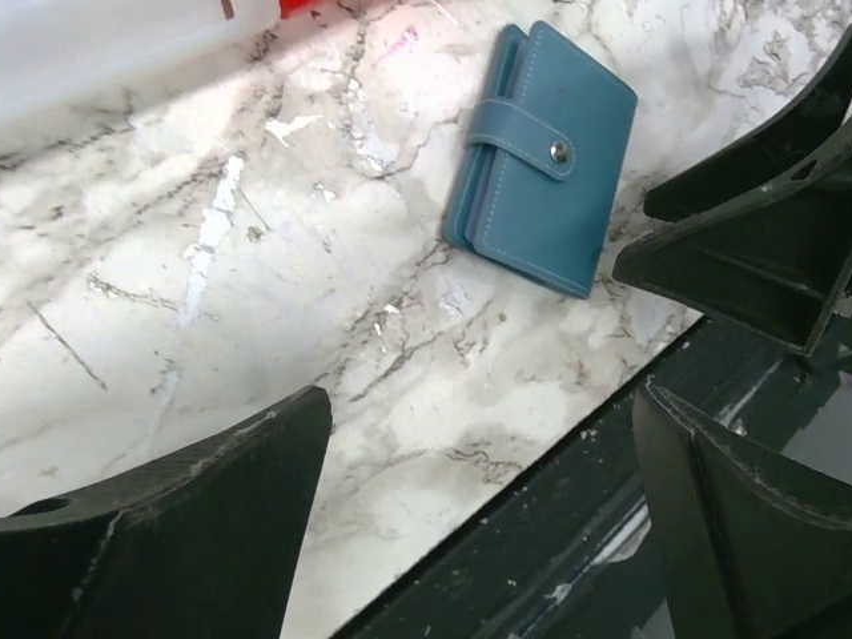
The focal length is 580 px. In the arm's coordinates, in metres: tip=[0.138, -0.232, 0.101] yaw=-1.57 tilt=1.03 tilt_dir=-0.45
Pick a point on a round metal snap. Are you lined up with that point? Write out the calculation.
Round metal snap: at (558, 152)
Going straight down, the gripper lands at: (353, 377)
Error right in the image ≈ 0.081 m
Error up in the image ≈ 0.095 m
Image right, in the arm's axes = (cos(yaw), sin(yaw)) = (cos(-1.57), sin(-1.57)) = (0.001, -1.000)
Image up, in the arm's axes = (-sin(yaw), cos(yaw)) = (1.000, 0.001)
Move = error right * image right + error up * image up = 0.081 * (0.001, -1.000) + 0.095 * (1.000, 0.001) = (0.095, -0.081) m
New position = tip + move = (0.138, -0.232) + (0.095, -0.081) = (0.233, -0.313) m
Distance to move = sqrt(0.095^2 + (-0.081)^2) = 0.125 m
Lined up (within 0.02 m)? 0.125 >= 0.02, so no
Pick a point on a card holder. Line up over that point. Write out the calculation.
Card holder: at (527, 216)
Going straight down, the gripper lands at: (353, 377)
Error right in the image ≈ 0.067 m
Error up in the image ≈ 0.066 m
Image right, in the arm's axes = (cos(yaw), sin(yaw)) = (cos(-1.57), sin(-1.57)) = (0.001, -1.000)
Image up, in the arm's axes = (-sin(yaw), cos(yaw)) = (1.000, 0.001)
Move = error right * image right + error up * image up = 0.067 * (0.001, -1.000) + 0.066 * (1.000, 0.001) = (0.066, -0.067) m
New position = tip + move = (0.138, -0.232) + (0.066, -0.067) = (0.204, -0.299) m
Distance to move = sqrt(0.066^2 + (-0.067)^2) = 0.094 m
Lined up before moving (within 0.02 m)? 0.094 >= 0.02, so no
